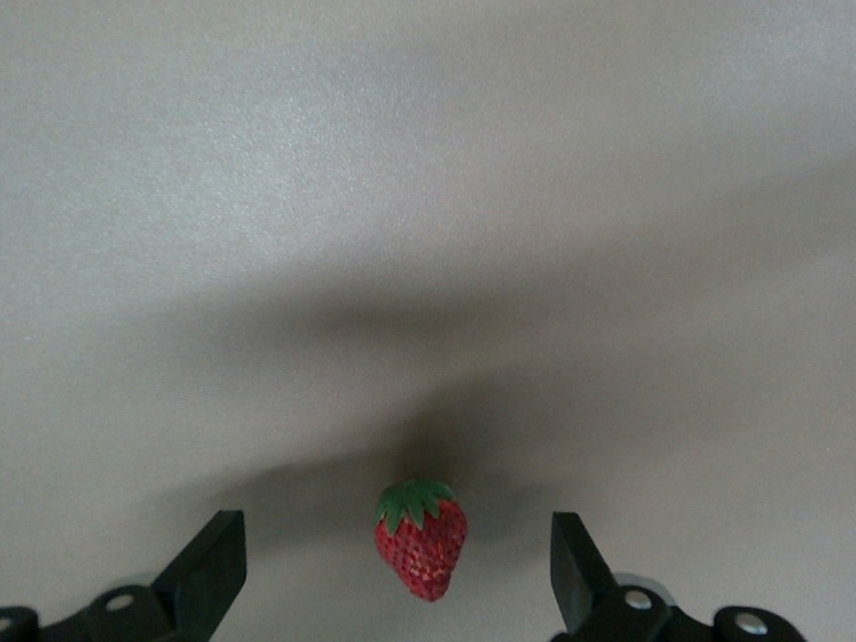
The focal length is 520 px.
Operator: What's the z-distance of the red strawberry at (420, 545) from the camera (m)? No need to be exact. Just the number.
Robot: 0.15
